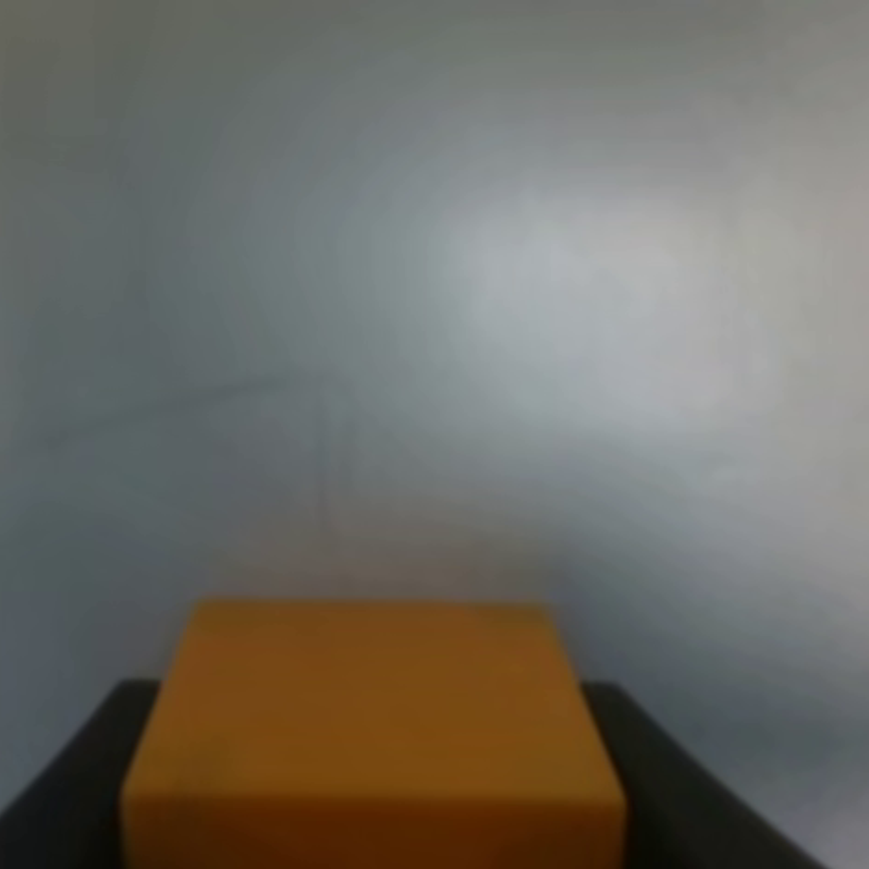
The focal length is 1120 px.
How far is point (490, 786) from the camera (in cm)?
9.3
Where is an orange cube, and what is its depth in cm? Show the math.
Location: (378, 744)
Edges: (141, 744), (599, 744)
Size in the image = 599 − 141 = 458 px
Actual size ≈ 4.1 cm
Depth = focal length × actual size ÷ size in the image = 1120 × 4.1 ÷ 458 = 10.0 cm
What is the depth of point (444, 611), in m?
0.128
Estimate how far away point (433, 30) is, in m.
0.112
